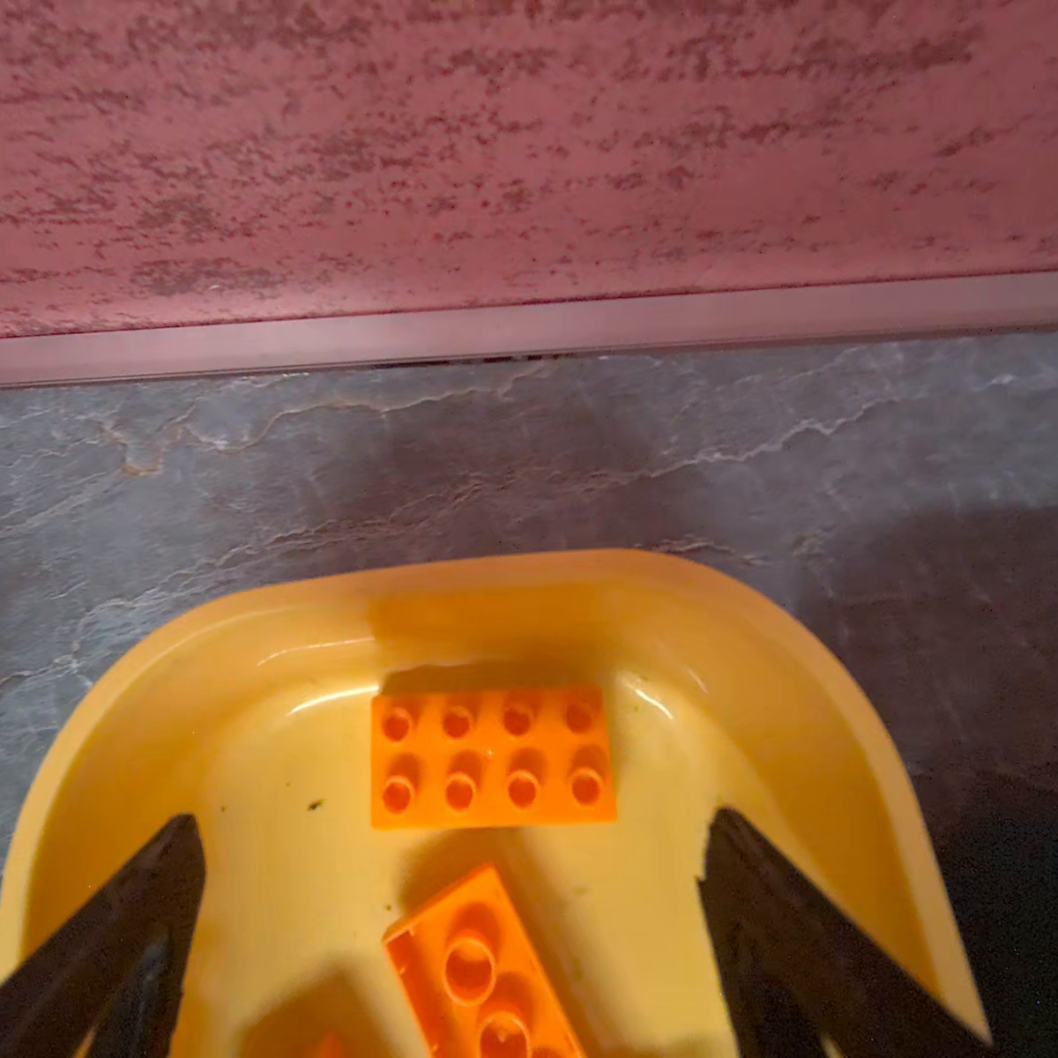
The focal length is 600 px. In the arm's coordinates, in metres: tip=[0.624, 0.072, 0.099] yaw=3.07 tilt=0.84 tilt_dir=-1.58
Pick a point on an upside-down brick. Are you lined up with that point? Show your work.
Upside-down brick: at (479, 971)
Going straight down, the gripper lands at: (454, 817)
Gap right in the image: about 0.005 m
Gap up in the image: about -0.031 m
Image right, in the arm's axes = (cos(yaw), sin(yaw)) = (cos(3.07), sin(3.07)) = (-0.997, 0.072)
Image up, in the arm's axes = (-sin(yaw), cos(yaw)) = (-0.072, -0.997)
Move = gap right * image right + gap up * image up = 0.005 * (-0.997, 0.072) + (-0.031) * (-0.072, -0.997) = (-0.003, 0.031) m
Goal = tip + move = (0.624, 0.072) + (-0.003, 0.031) = (0.621, 0.103) m
Length of the move = sqrt((-0.003)^2 + 0.031^2) = 0.031 m
Lined up (within 0.02 m)? 0.031 >= 0.02, so no
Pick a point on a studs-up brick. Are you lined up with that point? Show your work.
Studs-up brick: at (492, 756)
Going straight down, the gripper lands at: (454, 817)
Gap right in the image: about 0.010 m
Gap up in the image: about 0.014 m
Image right, in the arm's axes = (cos(yaw), sin(yaw)) = (cos(3.07), sin(3.07)) = (-0.997, 0.072)
Image up, in the arm's axes = (-sin(yaw), cos(yaw)) = (-0.072, -0.997)
Move = gap right * image right + gap up * image up = 0.010 * (-0.997, 0.072) + 0.014 * (-0.072, -0.997) = (-0.011, -0.013) m
Goal = tip + move = (0.624, 0.072) + (-0.011, -0.013) = (0.613, 0.059) m
Length of the move = sqrt((-0.011)^2 + (-0.013)^2) = 0.017 m
Lined up (within 0.02 m)? 0.017 < 0.02, so yes
